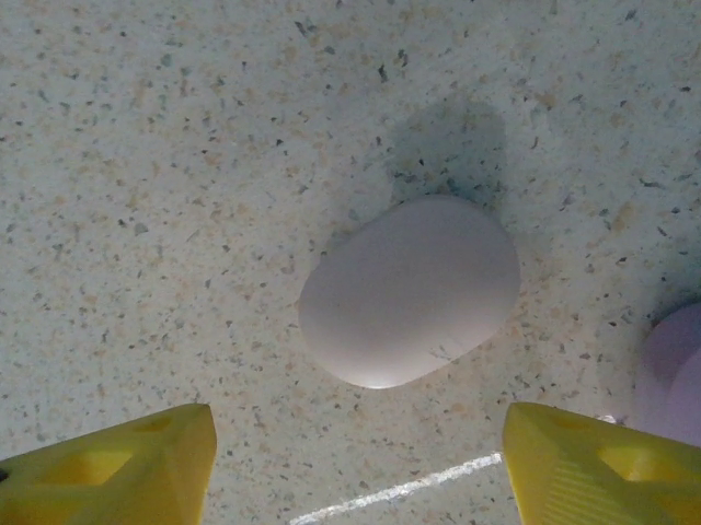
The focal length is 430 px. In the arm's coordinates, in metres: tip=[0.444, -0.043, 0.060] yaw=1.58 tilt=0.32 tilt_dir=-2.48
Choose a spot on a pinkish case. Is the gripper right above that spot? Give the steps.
Pinkish case: at (411, 290)
Where the gripper would land: (373, 382)
Error right in the image ≈ 0.009 m
Error up in the image ≈ 0.025 m
Image right, in the arm's axes = (cos(yaw), sin(yaw)) = (cos(1.58), sin(1.58)) = (-0.009, 1.000)
Image up, in the arm's axes = (-sin(yaw), cos(yaw)) = (-1.000, -0.009)
Move = error right × image right + error up × image up = 0.009 × (-0.009, 1.000) + 0.025 × (-1.000, -0.009) = (-0.025, 0.009) m
New position = tip + move = (0.444, -0.043) + (-0.025, 0.009) = (0.419, -0.034) m
Length of the move = √((-0.025)² + 0.009²) = 0.027 m
Lined up (within 0.02 m)? 0.027 ≥ 0.02, so no
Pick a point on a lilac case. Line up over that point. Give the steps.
Lilac case: at (674, 377)
Where the gripper would land: (373, 382)
Error right in the image ≈ 0.073 m
Error up in the image ≈ 0.004 m
Image right, in the arm's axes = (cos(yaw), sin(yaw)) = (cos(1.58), sin(1.58)) = (-0.009, 1.000)
Image up, in the arm's axes = (-sin(yaw), cos(yaw)) = (-1.000, -0.009)
Move = error right × image right + error up × image up = 0.073 × (-0.009, 1.000) + 0.004 × (-1.000, -0.009) = (-0.005, 0.073) m
New position = tip + move = (0.444, -0.043) + (-0.005, 0.073) = (0.439, 0.030) m
Length of the move = √((-0.005)² + 0.073²) = 0.073 m
Lined up to begin with (within 0.02 m)? 0.073 ≥ 0.02, so no
